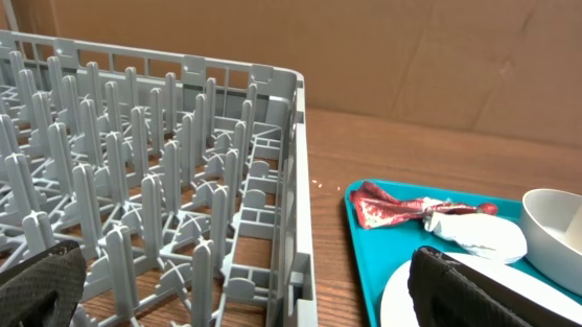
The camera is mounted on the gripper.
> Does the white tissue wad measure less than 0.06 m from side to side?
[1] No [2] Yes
[2]
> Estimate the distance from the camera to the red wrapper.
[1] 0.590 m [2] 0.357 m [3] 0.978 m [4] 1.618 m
[2]
